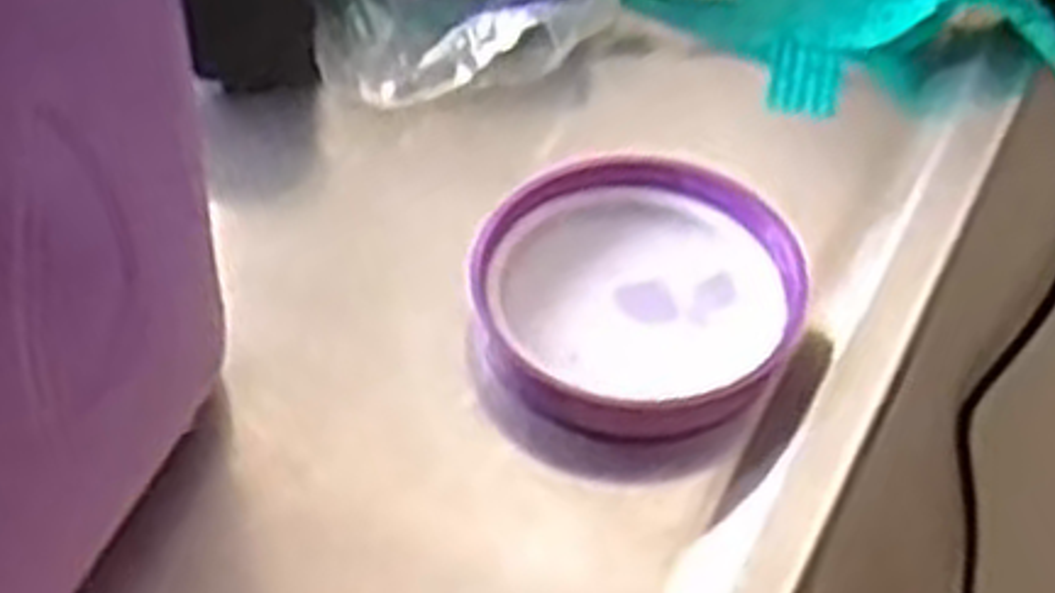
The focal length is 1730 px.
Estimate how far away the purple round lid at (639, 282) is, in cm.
63.3
